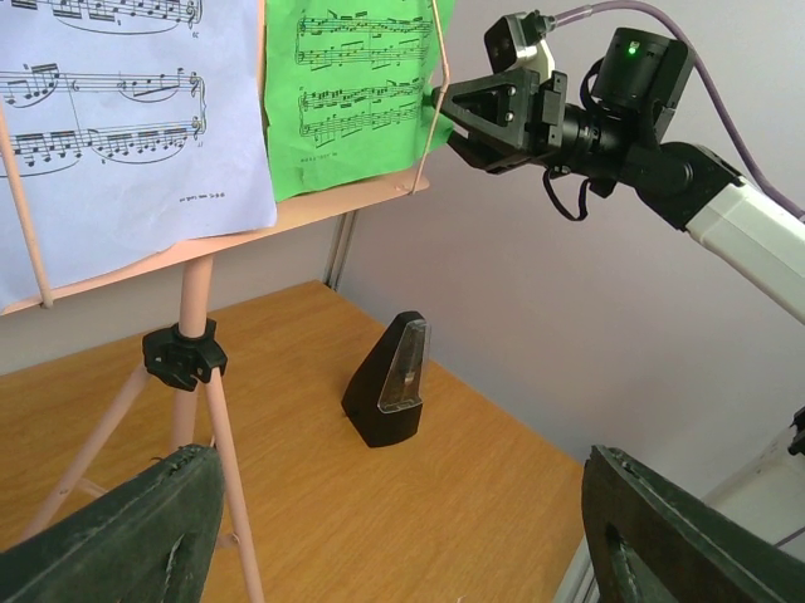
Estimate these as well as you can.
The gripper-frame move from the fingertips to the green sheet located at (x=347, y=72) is 4 centimeters to the left, 7 centimeters up and 26 centimeters forward.
